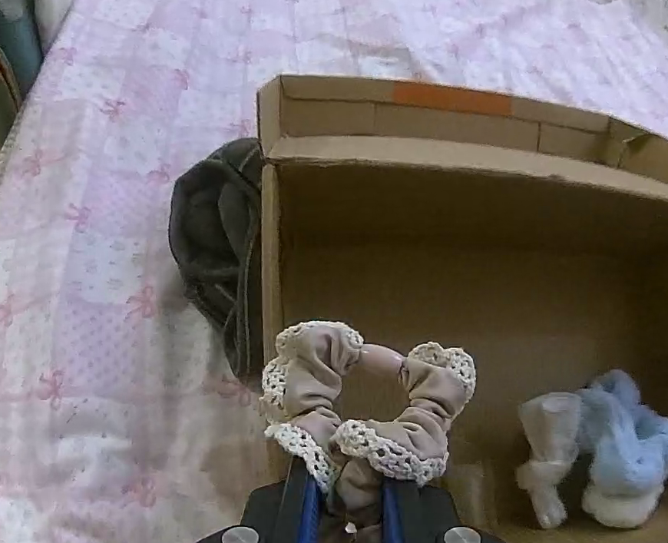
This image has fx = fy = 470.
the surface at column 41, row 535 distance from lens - 8.2 inches
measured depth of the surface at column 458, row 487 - 9.4 inches
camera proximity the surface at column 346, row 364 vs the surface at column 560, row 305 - the surface at column 346, row 364
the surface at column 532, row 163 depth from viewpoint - 8.0 inches
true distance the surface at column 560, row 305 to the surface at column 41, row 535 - 14.1 inches
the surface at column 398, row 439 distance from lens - 4.0 inches
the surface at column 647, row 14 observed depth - 33.6 inches
